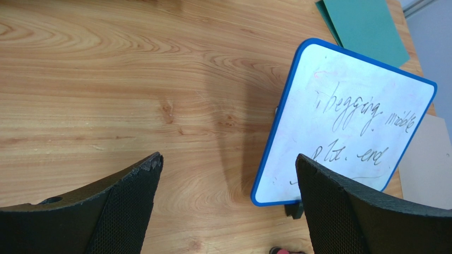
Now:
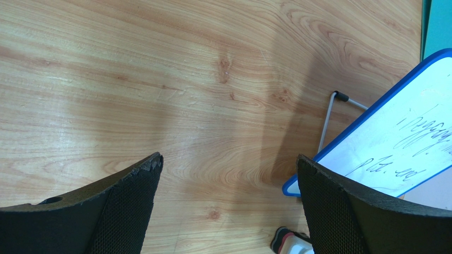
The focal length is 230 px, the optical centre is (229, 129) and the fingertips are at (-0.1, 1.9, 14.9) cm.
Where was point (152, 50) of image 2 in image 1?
[102, 112]
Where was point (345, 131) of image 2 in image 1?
[273, 125]
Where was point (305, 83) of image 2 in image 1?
[246, 106]
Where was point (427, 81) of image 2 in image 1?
[311, 65]
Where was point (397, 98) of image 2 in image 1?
[296, 85]
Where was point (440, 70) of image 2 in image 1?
[314, 54]
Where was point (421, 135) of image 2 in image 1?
[350, 113]
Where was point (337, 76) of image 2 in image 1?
[274, 95]
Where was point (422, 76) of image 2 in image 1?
[303, 62]
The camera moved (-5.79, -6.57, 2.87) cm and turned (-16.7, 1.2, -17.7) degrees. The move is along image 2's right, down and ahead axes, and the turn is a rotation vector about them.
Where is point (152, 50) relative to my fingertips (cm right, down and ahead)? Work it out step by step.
In image 1: (102, 112)
Lens distortion: small
With the camera's turn undone = (102, 112) rotated by (16.7, -1.2, 17.7) degrees = (107, -3)
Parallax in y = -3 - 50 = -53 px
Pixels from centre = -3 - 129 = -132 px
Depth = (focal length * move down - pixels from centre * move ahead) / parallax = (230 * (-6.57) - (-132) * 2.87) / (-53) = (-1511.1 - (-378.84)) / (-53) = -1132.26 / (-53) = 21.4 cm
Right of the camera = (x - centre x) * depth / focal length = (152 - 229) * 21.4 / 230 = -7.2 cm
Down from the camera = (y - centre y) * depth / focal length = (50 - 129) * 21.4 / 230 = -7.4 cm
Offset = (right, down, depth) - fingertips = (-7.2, -7.4, 21.4) - (-0.1, 1.9, 14.9) = (-7.1, -9.3, 6.5) cm
Would closing now pinch that exact spot? no
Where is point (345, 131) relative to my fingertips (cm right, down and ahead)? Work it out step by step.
In image 1: (273, 125)
Lens distortion: small
With the camera's turn undone = (273, 125) rotated by (16.7, -1.2, 17.7) degrees = (279, 71)
Parallax in x = 279 - 345 = -66 px
Pixels from centre = 279 - 229 = 50 px
Depth = (focal length * move right - pixels from centre * move ahead) / parallax = (230 * (-5.79) - 50 * 2.87) / (-66) = (-1331.7 - 143.5) / (-66) = -1475.2 / (-66) = 22.4 cm
Right of the camera = (x - centre x) * depth / focal length = (345 - 229) * 22.4 / 230 = 11.3 cm
Down from the camera = (y - centre y) * depth / focal length = (131 - 129) * 22.4 / 230 = 0.2 cm
Offset = (right, down, depth) - fingertips = (11.3, 0.2, 22.4) - (-0.1, 1.9, 14.9) = (11.4, -1.7, 7.5) cm
Would closing now pinch that exact spot? no
